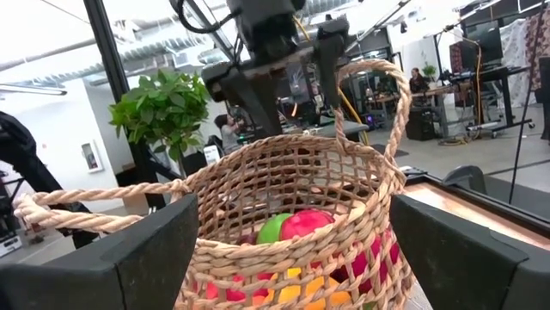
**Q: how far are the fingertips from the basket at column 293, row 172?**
14.0 in

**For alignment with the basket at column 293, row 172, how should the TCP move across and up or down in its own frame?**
right: 0.8 in; down: 5.2 in

